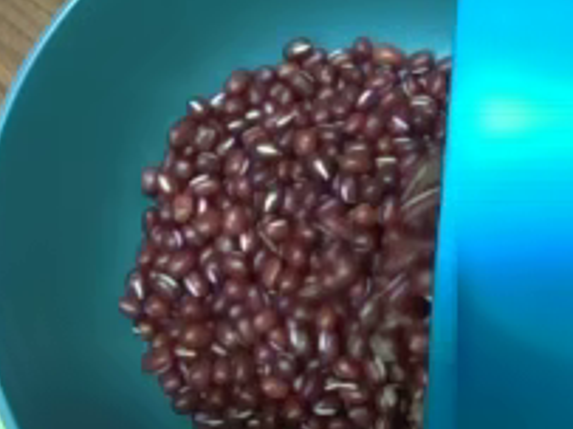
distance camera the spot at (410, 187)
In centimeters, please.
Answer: approx. 22.9 cm
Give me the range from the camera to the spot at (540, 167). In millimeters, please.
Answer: approx. 91 mm
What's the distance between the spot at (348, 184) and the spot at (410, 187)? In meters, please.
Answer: approx. 0.016 m
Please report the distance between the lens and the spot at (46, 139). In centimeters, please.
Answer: approx. 21.3 cm
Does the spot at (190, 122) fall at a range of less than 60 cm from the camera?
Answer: yes
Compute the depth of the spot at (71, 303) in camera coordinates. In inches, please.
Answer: approx. 8.8 in
